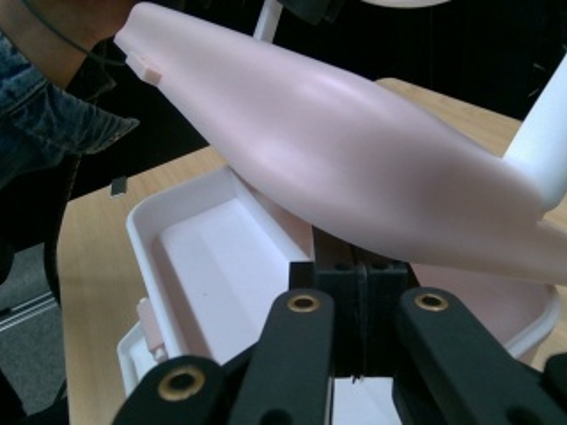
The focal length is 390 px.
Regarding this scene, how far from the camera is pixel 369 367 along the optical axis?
79mm

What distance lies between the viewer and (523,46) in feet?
4.643

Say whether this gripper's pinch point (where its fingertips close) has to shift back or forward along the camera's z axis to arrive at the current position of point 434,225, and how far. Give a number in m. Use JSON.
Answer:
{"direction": "back", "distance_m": 0.032}

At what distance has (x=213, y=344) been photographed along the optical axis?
20.0 centimetres

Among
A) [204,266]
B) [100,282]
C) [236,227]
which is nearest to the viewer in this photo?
[204,266]

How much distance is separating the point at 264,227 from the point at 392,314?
18.0cm

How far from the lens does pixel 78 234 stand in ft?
1.597

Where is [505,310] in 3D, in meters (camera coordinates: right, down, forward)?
(0.107, 0.047, 0.177)

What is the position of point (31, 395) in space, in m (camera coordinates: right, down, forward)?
(-0.704, 0.514, 1.131)

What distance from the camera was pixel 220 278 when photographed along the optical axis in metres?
0.235

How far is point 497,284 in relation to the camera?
186 mm

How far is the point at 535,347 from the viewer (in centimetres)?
14.7

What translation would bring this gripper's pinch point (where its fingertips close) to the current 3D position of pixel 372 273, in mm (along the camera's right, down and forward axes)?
(1, 6, -34)

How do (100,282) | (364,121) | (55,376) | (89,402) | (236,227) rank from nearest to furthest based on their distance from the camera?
(364,121) < (236,227) < (89,402) < (100,282) < (55,376)

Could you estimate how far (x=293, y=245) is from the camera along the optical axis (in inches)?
8.82

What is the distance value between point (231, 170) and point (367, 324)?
0.723 feet

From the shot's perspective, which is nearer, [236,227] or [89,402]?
[236,227]

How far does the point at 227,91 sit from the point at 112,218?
46.0cm

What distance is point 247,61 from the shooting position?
8.4 centimetres

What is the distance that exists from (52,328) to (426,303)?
59.20 inches

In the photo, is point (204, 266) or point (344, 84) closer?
point (344, 84)

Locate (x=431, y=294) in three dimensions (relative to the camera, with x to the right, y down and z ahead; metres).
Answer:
(0.028, 0.016, 0.071)

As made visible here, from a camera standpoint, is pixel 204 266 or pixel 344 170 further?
pixel 204 266

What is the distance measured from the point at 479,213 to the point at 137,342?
0.318 metres

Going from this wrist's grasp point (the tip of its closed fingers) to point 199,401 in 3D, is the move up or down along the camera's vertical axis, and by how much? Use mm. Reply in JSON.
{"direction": "down", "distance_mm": 17}

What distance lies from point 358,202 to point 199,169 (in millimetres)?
507

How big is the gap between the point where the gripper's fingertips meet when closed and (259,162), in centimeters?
4.1
